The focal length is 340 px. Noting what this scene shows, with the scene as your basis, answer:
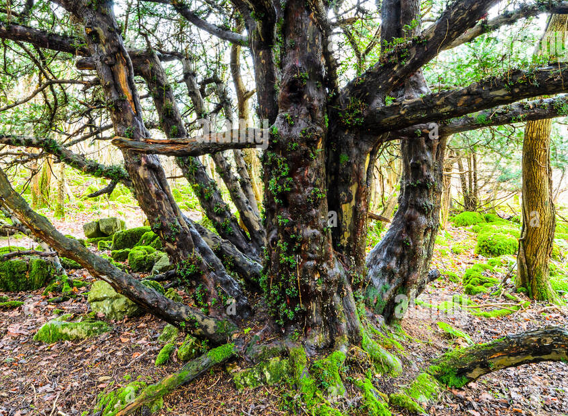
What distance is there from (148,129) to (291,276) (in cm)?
281

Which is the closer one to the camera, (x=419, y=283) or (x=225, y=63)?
(x=419, y=283)

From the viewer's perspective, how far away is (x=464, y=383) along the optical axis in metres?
3.87

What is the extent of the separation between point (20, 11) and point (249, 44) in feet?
10.8

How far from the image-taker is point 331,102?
12.5ft

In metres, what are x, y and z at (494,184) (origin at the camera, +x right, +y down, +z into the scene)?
(8.63, -1.16, 16.03)

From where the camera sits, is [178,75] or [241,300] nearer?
[241,300]

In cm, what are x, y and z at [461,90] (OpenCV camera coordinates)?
(156, -108, 326)

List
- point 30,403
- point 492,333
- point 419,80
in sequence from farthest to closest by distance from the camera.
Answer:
1. point 492,333
2. point 419,80
3. point 30,403

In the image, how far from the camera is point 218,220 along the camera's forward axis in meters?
5.31

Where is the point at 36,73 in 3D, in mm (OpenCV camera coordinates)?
(-3929, -2127, 4709)

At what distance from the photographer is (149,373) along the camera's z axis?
3772 millimetres

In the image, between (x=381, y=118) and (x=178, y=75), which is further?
(x=178, y=75)

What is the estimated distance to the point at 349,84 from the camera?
147 inches

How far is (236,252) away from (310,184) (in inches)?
82.4

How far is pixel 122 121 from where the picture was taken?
12.1 feet

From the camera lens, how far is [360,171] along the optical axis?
4030 mm

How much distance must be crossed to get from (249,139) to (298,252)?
4.06 ft

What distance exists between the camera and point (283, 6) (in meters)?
3.31

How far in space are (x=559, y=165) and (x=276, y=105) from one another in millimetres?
11968

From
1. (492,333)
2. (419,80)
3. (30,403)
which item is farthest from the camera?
(492,333)

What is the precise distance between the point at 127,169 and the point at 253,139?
4.99 feet

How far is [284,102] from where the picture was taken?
3.44 m
